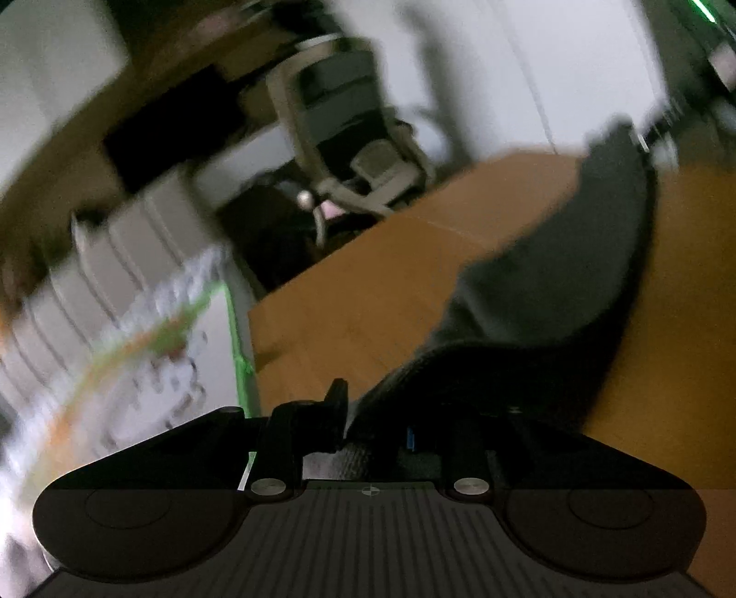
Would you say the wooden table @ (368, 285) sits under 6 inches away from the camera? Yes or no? no
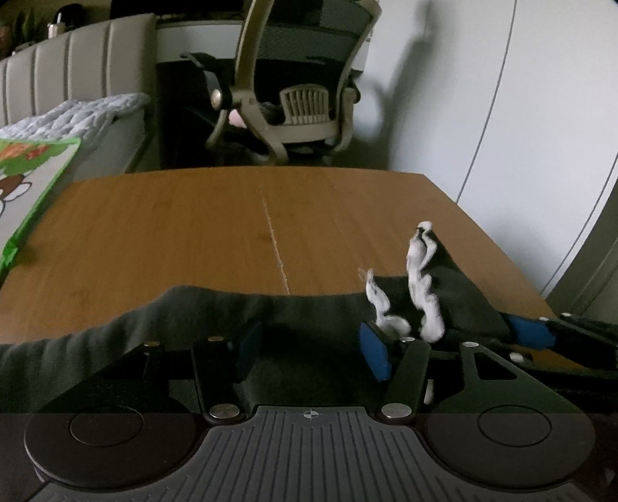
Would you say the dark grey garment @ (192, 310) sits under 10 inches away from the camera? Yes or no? yes
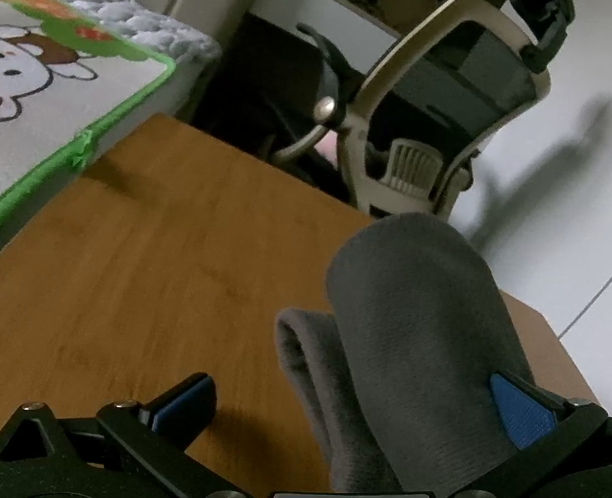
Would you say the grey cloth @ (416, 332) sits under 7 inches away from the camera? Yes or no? yes
